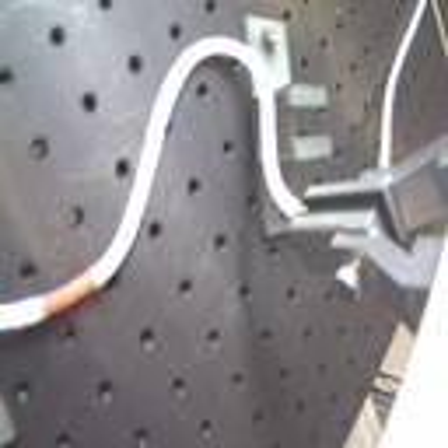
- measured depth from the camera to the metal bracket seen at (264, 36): 19.1 cm
